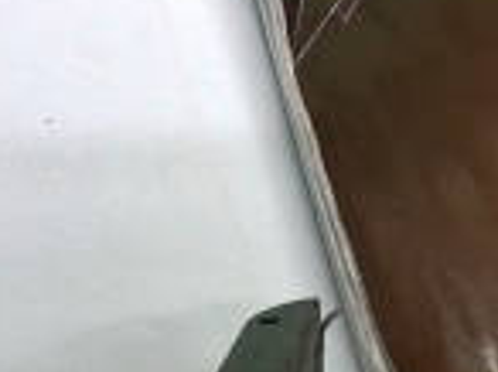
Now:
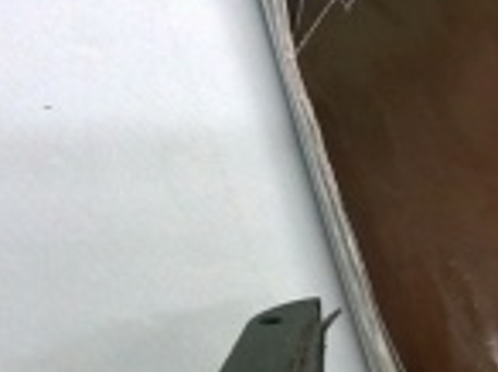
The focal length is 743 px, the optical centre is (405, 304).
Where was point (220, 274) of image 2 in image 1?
[218, 285]
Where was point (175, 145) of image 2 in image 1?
[175, 157]
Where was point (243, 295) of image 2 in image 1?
[242, 304]
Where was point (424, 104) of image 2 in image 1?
[422, 114]
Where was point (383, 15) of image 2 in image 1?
[382, 26]
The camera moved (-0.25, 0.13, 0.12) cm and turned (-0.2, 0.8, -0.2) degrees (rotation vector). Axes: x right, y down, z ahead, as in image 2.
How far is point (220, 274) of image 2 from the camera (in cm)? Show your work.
Match in image 1: (218, 285)
Lens distortion: small
Corrected for the turn = (218, 285) rotated by (0.2, -0.8, 0.2) degrees = (207, 282)
Shift in x = 207 - 220 = -13 px
Pixels from centre = 207 - 405 = -198 px
Depth = (focal length * move right - pixels from centre * move ahead) / shift = (743 * (-0.25) - (-198) * 0.12) / (-13) = (-185.75 - (-23.76)) / (-13) = -161.99 / (-13) = 12.5 cm
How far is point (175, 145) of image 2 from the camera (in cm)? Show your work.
Match in image 1: (175, 157)
Lens distortion: small
Corrected for the turn = (175, 157) rotated by (0.2, -0.8, 0.2) degrees = (164, 153)
Shift in x = 164 - 175 = -11 px
Pixels from centre = 164 - 405 = -241 px
Depth = (focal length * move right - pixels from centre * move ahead) / shift = (743 * (-0.25) - (-241) * 0.12) / (-11) = (-185.75 - (-28.92)) / (-11) = -156.83 / (-11) = 14.3 cm
